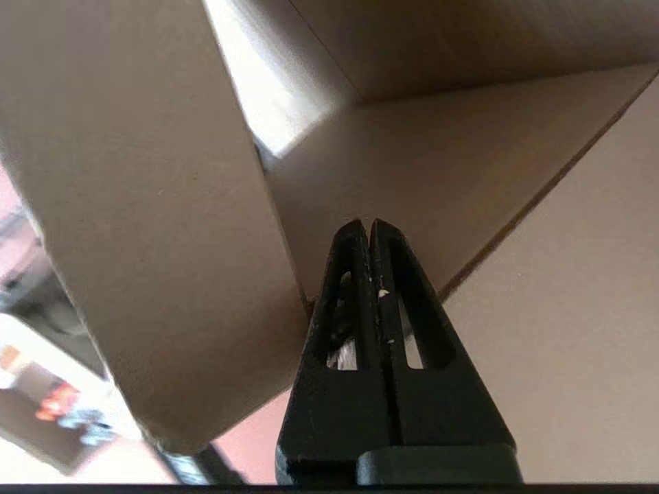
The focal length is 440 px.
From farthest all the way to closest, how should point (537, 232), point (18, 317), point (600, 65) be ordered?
point (18, 317) → point (600, 65) → point (537, 232)

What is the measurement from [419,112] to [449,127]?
0.178 ft

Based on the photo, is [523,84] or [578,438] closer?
[578,438]

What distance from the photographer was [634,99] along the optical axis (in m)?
0.15

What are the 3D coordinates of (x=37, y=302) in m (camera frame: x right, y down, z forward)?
(-0.783, 0.148, 1.179)

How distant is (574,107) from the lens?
0.545 ft

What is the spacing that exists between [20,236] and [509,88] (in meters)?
1.52

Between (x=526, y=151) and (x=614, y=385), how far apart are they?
0.09m

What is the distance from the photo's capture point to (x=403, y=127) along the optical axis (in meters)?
0.25

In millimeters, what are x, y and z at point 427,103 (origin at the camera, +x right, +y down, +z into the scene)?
(60, -87, 270)

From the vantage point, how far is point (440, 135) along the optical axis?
0.696 ft

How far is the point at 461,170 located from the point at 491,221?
0.04 m

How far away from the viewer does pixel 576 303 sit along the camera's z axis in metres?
0.14

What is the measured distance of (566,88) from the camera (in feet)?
0.61

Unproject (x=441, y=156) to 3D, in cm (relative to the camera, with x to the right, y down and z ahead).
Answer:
(4.8, -3.9, 19.0)

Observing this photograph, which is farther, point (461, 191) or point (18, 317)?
point (18, 317)

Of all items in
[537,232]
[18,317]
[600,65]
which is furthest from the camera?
[18,317]

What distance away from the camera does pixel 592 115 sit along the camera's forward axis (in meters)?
0.15

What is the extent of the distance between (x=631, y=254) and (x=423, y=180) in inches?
3.07

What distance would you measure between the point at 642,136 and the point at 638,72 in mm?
33

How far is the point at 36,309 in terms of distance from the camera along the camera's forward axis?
1.18 meters

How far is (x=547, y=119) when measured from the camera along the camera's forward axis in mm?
170
